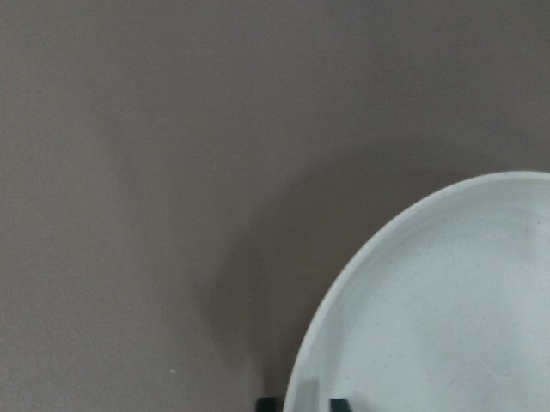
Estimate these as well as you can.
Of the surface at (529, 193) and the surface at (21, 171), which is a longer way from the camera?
Given the surface at (529, 193) and the surface at (21, 171), the farther one from the lens is the surface at (529, 193).
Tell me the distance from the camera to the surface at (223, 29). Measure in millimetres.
The photo places the surface at (223, 29) at a depth of 156 mm.
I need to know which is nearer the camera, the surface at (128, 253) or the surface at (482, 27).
Comparing the surface at (128, 253) with the surface at (482, 27), the nearer to the camera is the surface at (128, 253).
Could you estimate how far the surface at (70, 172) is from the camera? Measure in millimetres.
Relative to the camera, the surface at (70, 172) sits at a depth of 143 mm.
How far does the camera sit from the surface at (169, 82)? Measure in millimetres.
Looking through the camera, the surface at (169, 82) is about 151 mm away.
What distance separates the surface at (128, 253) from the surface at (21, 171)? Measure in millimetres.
The segment joining the surface at (128, 253) and the surface at (21, 171) has a length of 46 mm.
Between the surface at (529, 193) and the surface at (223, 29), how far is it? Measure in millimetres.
The surface at (223, 29) and the surface at (529, 193) sit about 143 mm from each other.
